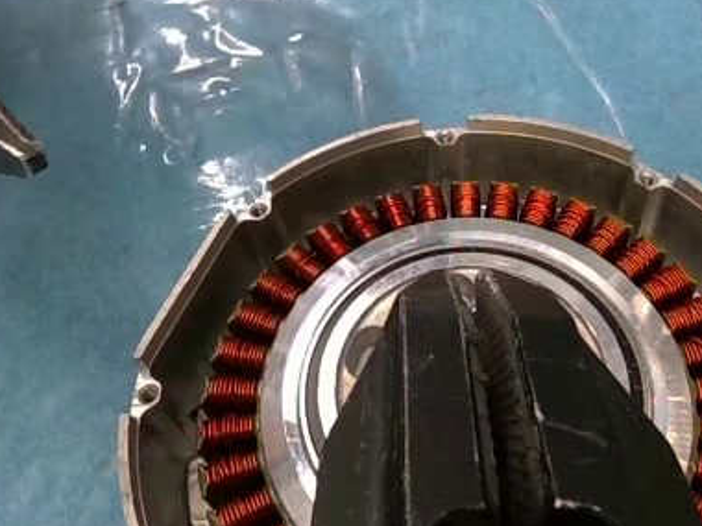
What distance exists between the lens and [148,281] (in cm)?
14.7

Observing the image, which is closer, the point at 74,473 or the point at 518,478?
the point at 518,478

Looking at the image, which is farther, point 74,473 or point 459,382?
point 74,473

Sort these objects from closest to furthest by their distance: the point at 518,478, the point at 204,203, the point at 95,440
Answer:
the point at 518,478, the point at 95,440, the point at 204,203

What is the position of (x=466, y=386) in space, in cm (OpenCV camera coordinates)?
(1.1, 1.2, 6.8)

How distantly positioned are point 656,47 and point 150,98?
0.405ft

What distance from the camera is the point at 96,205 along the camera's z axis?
0.160 m

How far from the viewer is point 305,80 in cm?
17.7

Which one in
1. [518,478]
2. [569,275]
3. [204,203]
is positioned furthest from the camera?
[204,203]

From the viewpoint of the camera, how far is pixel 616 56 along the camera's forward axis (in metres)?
0.169

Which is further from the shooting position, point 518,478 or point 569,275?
point 569,275

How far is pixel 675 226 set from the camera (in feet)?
0.360

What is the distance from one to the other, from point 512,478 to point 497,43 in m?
0.137

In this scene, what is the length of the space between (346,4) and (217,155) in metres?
0.060

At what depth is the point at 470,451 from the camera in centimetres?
6.1

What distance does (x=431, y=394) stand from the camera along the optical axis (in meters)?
0.067

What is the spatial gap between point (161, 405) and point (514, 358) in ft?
0.176

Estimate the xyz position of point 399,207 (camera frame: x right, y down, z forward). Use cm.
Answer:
(0.8, -0.9, 11.9)

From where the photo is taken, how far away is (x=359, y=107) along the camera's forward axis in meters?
0.170

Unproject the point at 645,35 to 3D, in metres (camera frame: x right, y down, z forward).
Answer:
(0.072, -0.056, 0.172)

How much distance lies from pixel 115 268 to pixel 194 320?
0.047m

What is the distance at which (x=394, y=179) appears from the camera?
0.123 m
